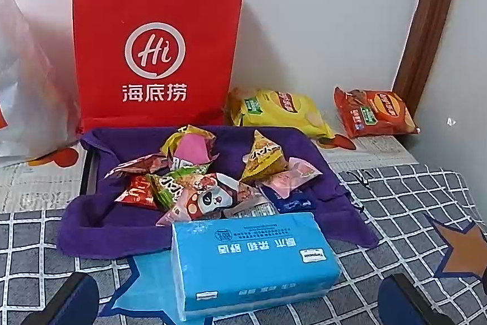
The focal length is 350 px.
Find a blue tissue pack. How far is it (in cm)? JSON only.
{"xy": [249, 263], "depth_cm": 31.2}
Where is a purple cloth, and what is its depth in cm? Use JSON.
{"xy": [80, 238], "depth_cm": 33.4}
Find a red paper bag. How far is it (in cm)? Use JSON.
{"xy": [155, 30], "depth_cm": 42.4}
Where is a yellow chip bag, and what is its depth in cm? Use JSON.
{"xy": [264, 159], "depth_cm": 42.9}
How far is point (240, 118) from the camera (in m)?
0.562
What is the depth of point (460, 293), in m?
0.365
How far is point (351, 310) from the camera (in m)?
0.346
